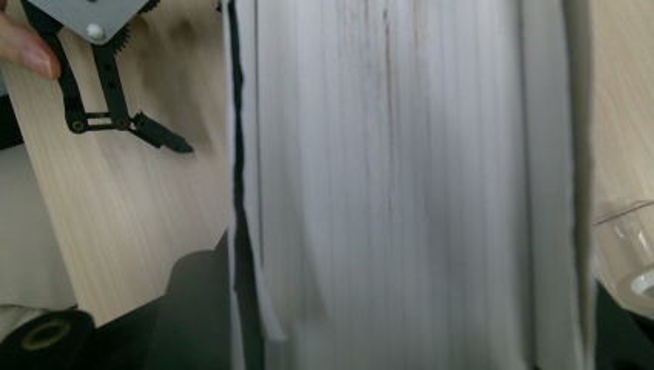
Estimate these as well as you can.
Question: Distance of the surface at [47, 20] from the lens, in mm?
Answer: 172 mm

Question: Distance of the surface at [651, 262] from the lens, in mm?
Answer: 239 mm

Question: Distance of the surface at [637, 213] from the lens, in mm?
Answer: 241 mm

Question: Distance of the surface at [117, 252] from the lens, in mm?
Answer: 245 mm

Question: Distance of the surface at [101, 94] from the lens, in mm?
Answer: 255 mm

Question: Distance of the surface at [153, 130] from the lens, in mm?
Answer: 216 mm

